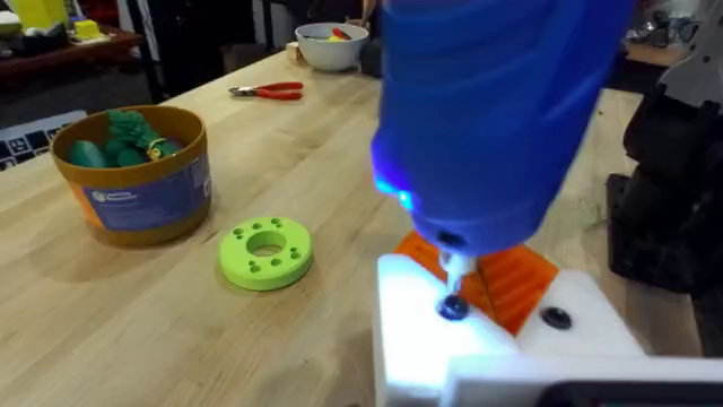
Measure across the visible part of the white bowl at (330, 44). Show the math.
Physical size ≈ 12.3 cm
Edge pixels: (299, 47), (360, 47)
Apparent size = 360 − 299 = 61 px
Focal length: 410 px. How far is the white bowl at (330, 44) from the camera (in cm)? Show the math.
Depth = focal length × physical size ÷ apparent size = 410 × 12.3 ÷ 61 = 82.7 cm
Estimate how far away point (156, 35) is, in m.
2.437
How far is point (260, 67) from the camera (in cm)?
88.4
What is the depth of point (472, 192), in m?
0.083
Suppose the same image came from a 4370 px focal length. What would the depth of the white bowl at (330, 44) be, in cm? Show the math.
Depth = focal length × physical size ÷ apparent size = 4370 × 12.3 ÷ 61 = 881.2 cm
